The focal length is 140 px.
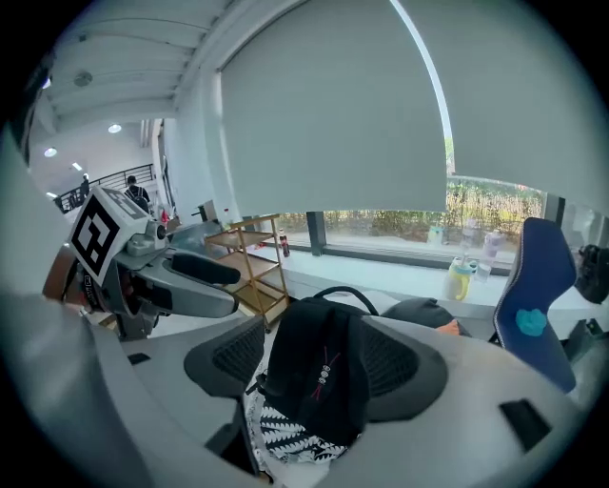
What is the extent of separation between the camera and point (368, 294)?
2.308 ft

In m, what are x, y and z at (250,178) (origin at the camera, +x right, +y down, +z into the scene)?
(-0.553, -0.634, 1.263)

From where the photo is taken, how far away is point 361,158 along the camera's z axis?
0.72 meters

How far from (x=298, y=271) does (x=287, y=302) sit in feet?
1.22

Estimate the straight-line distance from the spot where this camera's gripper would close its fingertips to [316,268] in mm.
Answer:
968

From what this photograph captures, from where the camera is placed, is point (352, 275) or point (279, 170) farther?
point (279, 170)

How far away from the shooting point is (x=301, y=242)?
143.9 centimetres

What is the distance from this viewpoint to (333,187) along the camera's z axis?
883 mm

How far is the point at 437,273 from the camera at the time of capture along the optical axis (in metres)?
0.72

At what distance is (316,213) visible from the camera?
1.09 metres

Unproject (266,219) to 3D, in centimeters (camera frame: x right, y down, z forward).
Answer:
(-26.1, -15.8, 88.5)

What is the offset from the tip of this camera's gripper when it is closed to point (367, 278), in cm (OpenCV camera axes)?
(37.5, 15.8, 73.5)

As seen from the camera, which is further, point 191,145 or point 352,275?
point 191,145

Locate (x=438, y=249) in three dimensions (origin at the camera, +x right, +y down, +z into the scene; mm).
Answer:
(963, 34, 853)

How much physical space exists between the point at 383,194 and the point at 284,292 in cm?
103.2

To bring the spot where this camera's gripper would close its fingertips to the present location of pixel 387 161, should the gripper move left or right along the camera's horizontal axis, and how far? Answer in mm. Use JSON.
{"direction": "right", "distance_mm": 435}

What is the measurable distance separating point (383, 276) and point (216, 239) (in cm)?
128.0

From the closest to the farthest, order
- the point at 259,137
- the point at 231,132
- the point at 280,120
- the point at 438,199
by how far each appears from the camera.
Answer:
the point at 438,199, the point at 280,120, the point at 259,137, the point at 231,132

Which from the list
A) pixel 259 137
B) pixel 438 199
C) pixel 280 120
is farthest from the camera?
pixel 259 137

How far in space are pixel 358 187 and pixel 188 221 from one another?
287.3cm

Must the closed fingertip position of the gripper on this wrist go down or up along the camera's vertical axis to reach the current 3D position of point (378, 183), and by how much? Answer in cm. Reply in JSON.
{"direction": "up", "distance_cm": 39.8}

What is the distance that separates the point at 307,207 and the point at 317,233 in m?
0.23

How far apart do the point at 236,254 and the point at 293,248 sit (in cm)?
59.5

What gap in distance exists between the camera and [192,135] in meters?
1.23

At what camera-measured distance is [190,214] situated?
6.636 ft

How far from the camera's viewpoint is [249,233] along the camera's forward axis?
110.5 centimetres
